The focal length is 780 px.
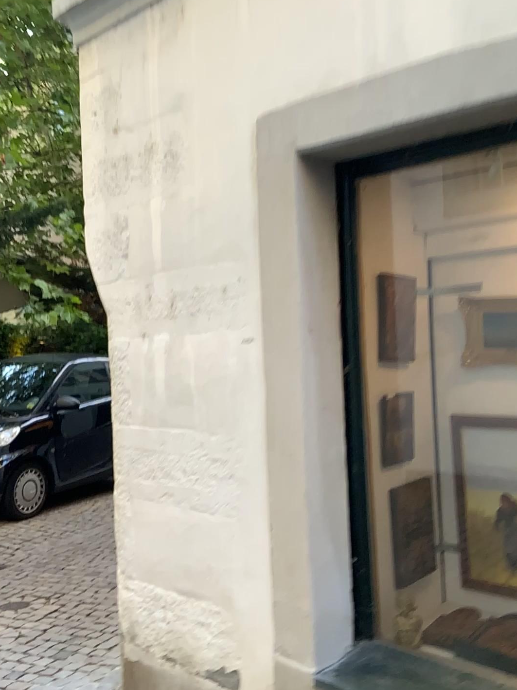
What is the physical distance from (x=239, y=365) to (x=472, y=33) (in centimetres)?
125

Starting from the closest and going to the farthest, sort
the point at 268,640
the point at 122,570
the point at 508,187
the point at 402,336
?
the point at 268,640, the point at 508,187, the point at 402,336, the point at 122,570

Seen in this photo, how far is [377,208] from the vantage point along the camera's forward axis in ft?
9.25

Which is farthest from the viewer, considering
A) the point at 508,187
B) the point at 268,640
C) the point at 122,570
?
the point at 122,570

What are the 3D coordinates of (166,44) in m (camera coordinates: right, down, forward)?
(-0.35, -1.14, 2.93)

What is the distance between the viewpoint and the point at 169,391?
2.93 m

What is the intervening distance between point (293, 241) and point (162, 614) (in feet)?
5.12

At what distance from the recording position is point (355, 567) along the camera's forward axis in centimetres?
262

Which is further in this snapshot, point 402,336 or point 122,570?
point 122,570

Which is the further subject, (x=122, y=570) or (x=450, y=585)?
(x=122, y=570)

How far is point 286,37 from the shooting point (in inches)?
97.1

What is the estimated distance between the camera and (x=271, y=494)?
255 cm

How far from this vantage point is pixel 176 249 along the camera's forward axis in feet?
9.49

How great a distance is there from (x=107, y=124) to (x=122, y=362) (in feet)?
3.24

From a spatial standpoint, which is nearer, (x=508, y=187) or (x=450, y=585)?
(x=508, y=187)

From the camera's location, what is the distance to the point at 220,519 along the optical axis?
2736 mm

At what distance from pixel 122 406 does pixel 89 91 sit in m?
1.33

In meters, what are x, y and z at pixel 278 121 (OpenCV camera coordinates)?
(0.07, -0.72, 2.49)

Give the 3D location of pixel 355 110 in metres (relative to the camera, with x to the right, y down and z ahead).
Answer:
(0.28, -0.68, 2.28)

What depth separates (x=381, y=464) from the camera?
2.72 meters

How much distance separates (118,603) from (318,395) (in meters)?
1.43

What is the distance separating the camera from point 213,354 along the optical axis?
2.76m

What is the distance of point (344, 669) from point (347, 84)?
69.7 inches
